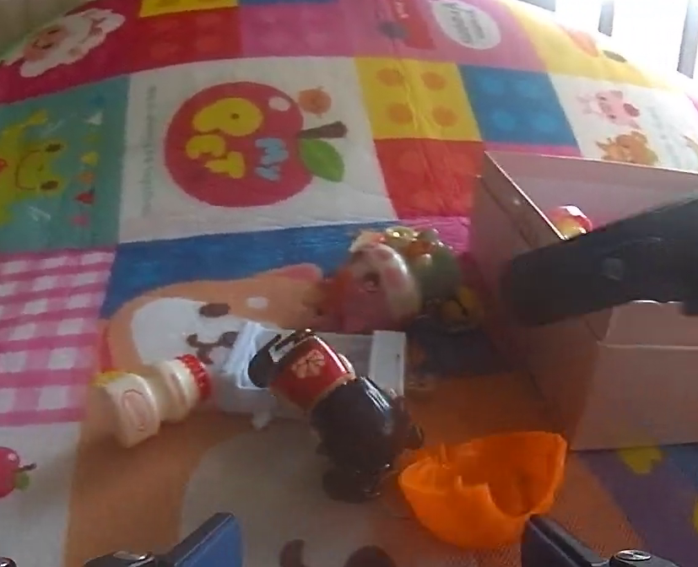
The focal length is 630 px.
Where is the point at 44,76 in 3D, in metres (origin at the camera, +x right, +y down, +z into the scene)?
(-0.280, -0.199, 0.516)

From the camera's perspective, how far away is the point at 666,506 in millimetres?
206

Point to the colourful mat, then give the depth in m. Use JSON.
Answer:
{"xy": [40, 321], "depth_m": 0.317}

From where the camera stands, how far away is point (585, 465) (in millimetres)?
228

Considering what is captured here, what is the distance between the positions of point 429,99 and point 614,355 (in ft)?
1.243

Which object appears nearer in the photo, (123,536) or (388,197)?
(123,536)

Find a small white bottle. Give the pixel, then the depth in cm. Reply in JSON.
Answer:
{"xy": [149, 393], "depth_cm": 23.2}

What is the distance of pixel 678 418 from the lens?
22.8 centimetres

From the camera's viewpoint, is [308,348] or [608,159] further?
[608,159]

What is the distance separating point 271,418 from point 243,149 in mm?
279

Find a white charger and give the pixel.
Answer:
(369, 355)

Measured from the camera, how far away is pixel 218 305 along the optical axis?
0.337 metres

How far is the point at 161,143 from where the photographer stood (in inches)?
18.58

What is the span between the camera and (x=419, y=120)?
0.525 metres

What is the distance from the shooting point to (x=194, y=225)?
43.0 centimetres

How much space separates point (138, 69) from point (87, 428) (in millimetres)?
378

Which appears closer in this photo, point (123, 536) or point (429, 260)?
point (123, 536)

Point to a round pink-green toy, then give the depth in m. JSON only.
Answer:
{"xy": [390, 275], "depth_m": 0.297}

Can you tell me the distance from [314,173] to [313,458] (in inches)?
11.28

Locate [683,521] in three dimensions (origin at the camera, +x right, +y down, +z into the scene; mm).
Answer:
(124, 85, 198)

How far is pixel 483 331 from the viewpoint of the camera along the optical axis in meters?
0.317

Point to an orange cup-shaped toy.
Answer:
(483, 486)
